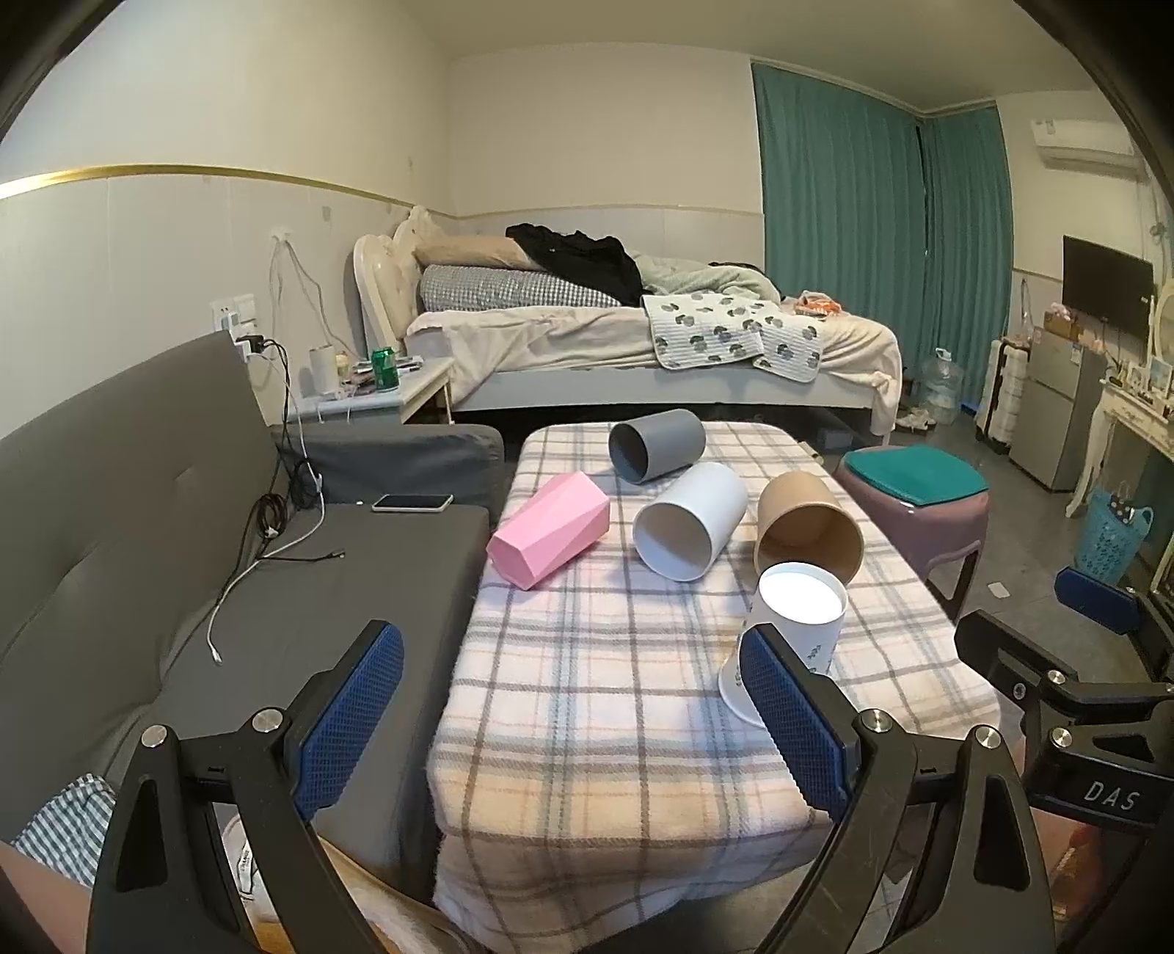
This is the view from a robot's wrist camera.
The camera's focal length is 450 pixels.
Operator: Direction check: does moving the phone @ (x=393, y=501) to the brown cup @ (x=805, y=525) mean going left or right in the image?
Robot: right
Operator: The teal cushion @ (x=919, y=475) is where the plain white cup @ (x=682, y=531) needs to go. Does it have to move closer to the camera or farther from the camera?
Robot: farther
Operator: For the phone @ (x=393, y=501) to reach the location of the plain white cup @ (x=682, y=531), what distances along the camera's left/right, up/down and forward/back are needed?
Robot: 464 millimeters to the right, 26 millimeters down, 535 millimeters back
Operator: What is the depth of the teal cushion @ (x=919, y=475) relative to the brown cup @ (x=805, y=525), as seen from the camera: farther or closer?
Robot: farther
